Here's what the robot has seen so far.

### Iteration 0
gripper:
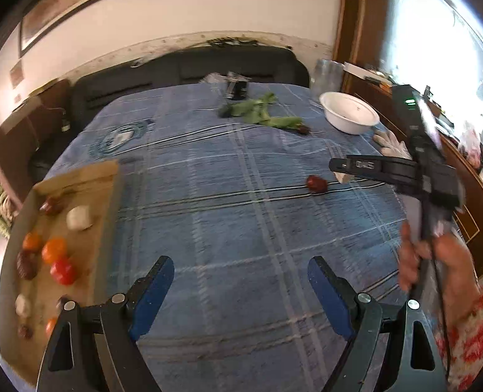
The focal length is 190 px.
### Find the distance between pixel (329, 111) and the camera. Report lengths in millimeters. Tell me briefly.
351 mm or so.

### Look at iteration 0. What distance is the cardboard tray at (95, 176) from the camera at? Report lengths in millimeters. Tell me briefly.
It's 218 mm away.

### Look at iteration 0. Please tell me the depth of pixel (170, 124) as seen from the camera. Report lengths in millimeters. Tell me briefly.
353 mm.


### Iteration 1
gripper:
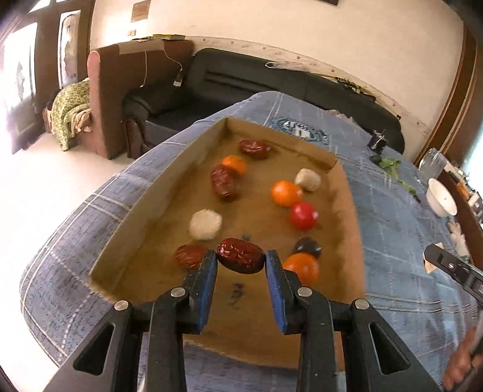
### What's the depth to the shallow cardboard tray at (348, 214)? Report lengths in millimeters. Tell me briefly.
205 mm from the camera.

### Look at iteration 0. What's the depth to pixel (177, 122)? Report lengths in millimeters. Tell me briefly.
That's 360 mm.


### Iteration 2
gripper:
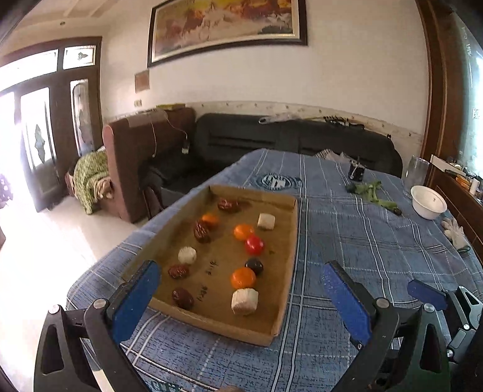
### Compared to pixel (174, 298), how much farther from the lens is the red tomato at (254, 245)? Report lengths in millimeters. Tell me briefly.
The red tomato at (254, 245) sits 82 mm further back.

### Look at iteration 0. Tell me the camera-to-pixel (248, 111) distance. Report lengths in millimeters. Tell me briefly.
That's 389 mm.

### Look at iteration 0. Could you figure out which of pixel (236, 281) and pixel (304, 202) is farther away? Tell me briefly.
It's pixel (304, 202).

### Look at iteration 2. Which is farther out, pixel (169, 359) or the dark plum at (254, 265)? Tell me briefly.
Probably the dark plum at (254, 265).

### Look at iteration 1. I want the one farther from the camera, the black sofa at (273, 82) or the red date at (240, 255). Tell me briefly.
The black sofa is further away.

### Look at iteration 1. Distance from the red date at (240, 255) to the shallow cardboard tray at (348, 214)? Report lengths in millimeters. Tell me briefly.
My estimate is 160 mm.

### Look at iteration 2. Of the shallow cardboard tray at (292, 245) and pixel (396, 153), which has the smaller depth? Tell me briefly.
The shallow cardboard tray at (292, 245) is nearer.

